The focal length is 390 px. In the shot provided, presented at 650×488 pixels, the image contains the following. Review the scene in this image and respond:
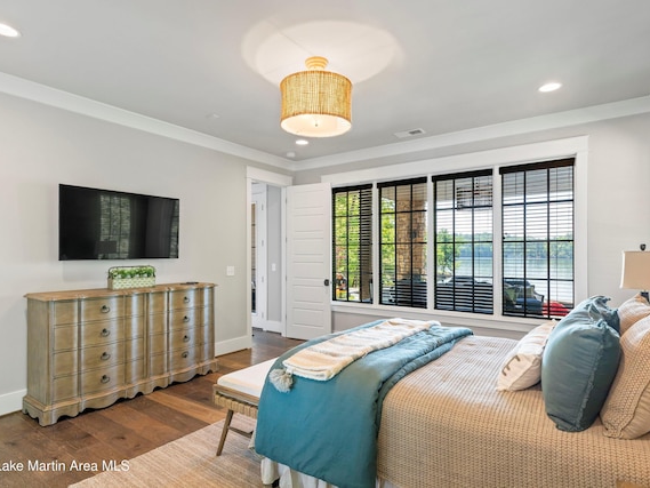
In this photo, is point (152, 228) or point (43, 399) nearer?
point (43, 399)

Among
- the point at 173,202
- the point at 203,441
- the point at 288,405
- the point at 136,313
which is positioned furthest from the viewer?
the point at 173,202

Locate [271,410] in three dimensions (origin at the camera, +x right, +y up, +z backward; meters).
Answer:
(-0.29, -0.88, -2.03)

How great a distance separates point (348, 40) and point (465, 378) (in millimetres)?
2137

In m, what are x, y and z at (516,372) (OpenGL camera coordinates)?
(0.89, -0.59, -1.81)

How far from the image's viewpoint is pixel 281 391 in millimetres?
1993

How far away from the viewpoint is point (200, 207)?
14.9 feet

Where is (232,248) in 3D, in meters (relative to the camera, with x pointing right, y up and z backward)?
(-1.20, -0.06, -4.94)

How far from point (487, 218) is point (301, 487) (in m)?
3.40

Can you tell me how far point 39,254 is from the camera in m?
3.18

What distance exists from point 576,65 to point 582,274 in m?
1.91

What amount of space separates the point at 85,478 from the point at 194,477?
2.09ft

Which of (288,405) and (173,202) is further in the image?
(173,202)

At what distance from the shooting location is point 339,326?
538cm

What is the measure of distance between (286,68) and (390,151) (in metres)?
2.39

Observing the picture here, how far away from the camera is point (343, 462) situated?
5.70 feet

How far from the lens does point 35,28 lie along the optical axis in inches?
91.6

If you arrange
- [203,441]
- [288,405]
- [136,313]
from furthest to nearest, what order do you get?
[136,313]
[203,441]
[288,405]

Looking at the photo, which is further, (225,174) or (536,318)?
(225,174)

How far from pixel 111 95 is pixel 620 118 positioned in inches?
181

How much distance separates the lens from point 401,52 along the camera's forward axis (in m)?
2.65

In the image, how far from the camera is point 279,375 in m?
2.04

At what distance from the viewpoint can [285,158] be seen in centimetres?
563
